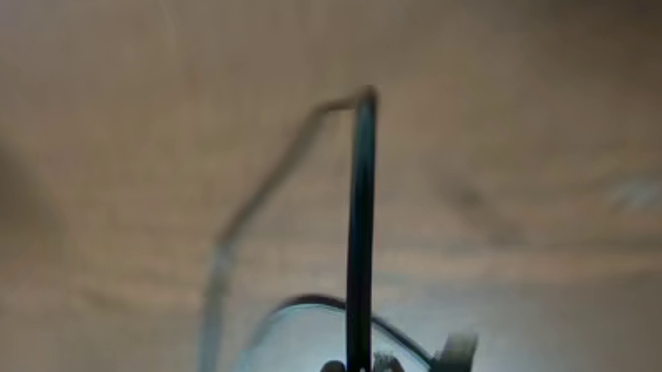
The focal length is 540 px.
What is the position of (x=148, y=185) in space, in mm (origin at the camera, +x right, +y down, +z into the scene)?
(-110, 0, 331)

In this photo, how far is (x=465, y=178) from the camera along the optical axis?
284mm

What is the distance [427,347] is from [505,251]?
0.217 feet

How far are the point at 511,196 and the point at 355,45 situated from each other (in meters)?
0.118

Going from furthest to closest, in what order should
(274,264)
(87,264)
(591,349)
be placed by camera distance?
1. (87,264)
2. (274,264)
3. (591,349)

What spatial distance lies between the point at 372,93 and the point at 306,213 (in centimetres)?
7.6

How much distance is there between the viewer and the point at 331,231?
0.986ft

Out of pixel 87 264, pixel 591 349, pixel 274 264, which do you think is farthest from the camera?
pixel 87 264

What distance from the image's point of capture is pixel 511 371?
0.272 metres

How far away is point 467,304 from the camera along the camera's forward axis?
28.0 cm

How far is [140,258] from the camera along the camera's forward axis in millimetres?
330

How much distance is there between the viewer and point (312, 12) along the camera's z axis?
309 mm

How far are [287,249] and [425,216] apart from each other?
0.263ft

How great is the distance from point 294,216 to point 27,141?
18.7 centimetres

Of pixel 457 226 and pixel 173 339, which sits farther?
pixel 173 339

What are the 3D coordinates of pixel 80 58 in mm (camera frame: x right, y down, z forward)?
(-156, -79, 347)

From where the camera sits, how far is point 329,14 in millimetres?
307

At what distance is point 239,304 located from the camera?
0.313 meters

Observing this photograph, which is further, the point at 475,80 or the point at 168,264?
the point at 168,264

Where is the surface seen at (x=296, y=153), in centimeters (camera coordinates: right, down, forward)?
(-1.9, -1.8, 30.8)

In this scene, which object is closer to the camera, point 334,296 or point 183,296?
point 334,296

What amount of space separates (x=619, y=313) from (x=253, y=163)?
21.1 centimetres

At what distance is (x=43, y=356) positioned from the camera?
34.5cm
